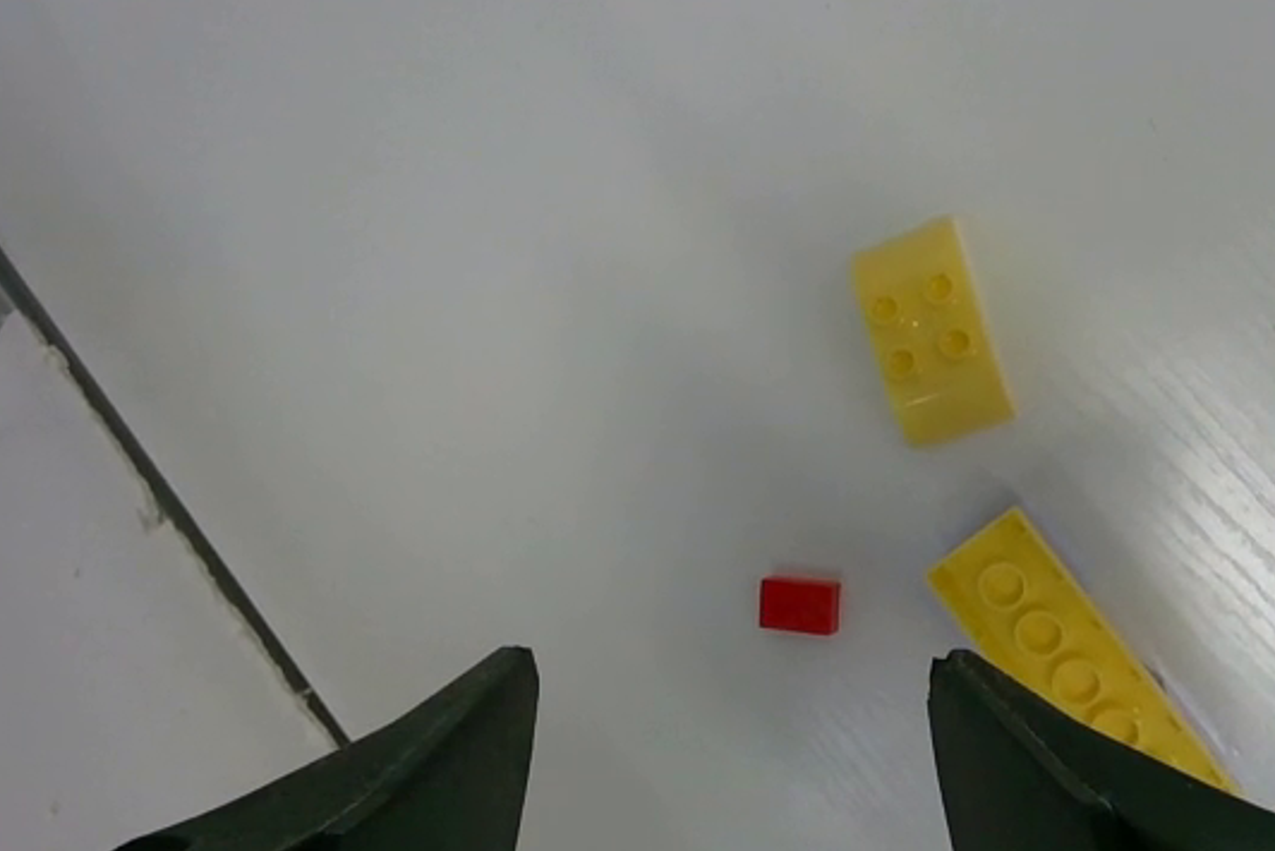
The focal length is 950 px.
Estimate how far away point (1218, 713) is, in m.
0.264
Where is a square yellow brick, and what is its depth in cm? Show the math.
Location: (935, 329)
Edges: (899, 238), (960, 438)
Apparent span = √((960 − 899)² + (438 − 238)²) = 209 px
Physical span ≈ 6.1 cm
Depth = focal length × physical span / apparent span = 950 × 6.1 / 209 = 27.7 cm
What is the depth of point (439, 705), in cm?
11.9
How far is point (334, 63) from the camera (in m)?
0.354
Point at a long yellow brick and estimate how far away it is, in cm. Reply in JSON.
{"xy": [1072, 679], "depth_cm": 25.0}
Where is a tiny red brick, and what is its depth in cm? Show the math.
Location: (799, 605)
Edges: (760, 606), (840, 606)
Apparent span = 840 − 760 = 80 px
Physical span ≈ 2.5 cm
Depth = focal length × physical span / apparent span = 950 × 2.5 / 80 = 29.7 cm
